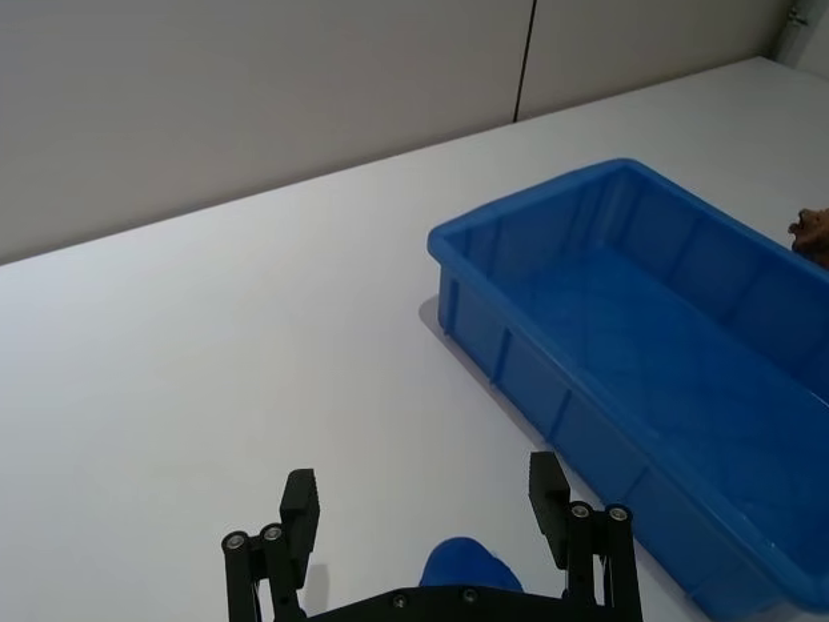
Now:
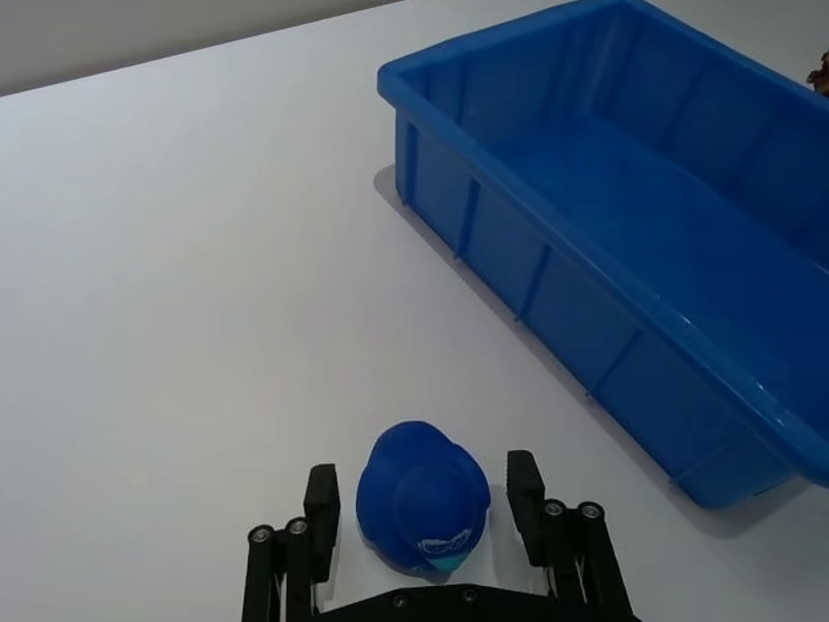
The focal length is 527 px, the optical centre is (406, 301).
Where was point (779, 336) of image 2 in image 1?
[778, 460]
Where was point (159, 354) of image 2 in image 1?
[243, 468]
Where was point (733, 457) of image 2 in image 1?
[733, 579]
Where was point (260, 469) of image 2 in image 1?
[329, 574]
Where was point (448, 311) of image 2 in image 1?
[485, 432]
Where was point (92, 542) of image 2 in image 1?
out of view
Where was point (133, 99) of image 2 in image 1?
[217, 237]
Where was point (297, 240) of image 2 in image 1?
[356, 366]
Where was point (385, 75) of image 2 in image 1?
[434, 238]
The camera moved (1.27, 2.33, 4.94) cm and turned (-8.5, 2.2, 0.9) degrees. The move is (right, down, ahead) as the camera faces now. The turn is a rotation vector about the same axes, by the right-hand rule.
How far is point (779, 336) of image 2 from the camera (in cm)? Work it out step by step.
Match in image 1: (778, 460)
Lens distortion: small
Corrected for the turn = (778, 460) rotated by (8.5, -2.2, -0.9) degrees = (739, 370)
Shift in x = 739 - 779 = -40 px
Pixels from centre = 739 - 406 = 333 px
Depth = (focal length · move right - pixels from centre · move ahead) / shift = (527 · 1.27 - 333 · 4.94) / (-40) = (669.29 - 1645.02) / (-40) = -975.73 / (-40) = 24.4 cm
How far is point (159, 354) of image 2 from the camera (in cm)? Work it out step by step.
Match in image 1: (243, 468)
Lens distortion: small
Corrected for the turn = (243, 468) rotated by (8.5, -2.2, -0.9) degrees = (229, 389)
Shift in x = 229 - 159 = 70 px
Pixels from centre = 229 - 406 = -177 px
Depth = (focal length · move right - pixels from centre · move ahead) / shift = (527 · 1.27 - (-177) · 4.94) / 70 = (669.29 - (-874.38)) / 70 = 1543.67 / 70 = 22.1 cm
